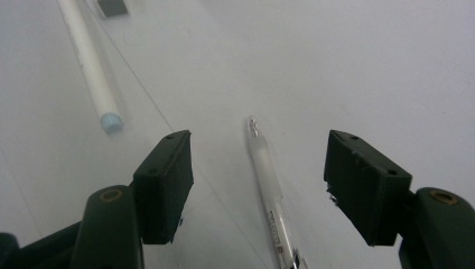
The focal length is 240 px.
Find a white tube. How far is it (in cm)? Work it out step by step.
Location: (93, 71)
Opposite edges: (80, 67), (98, 61)
Apparent size = √((98 - 80)² + (67 - 61)²) = 19 px
Physical size ≈ 1.2 cm
Depth = focal length × physical size / apparent size = 240 × 1.2 / 19 = 15.2 cm
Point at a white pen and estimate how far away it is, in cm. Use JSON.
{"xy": [289, 254], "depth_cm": 13.3}
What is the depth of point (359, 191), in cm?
7.8
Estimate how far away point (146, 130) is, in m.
0.160
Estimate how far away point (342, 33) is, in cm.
20.0
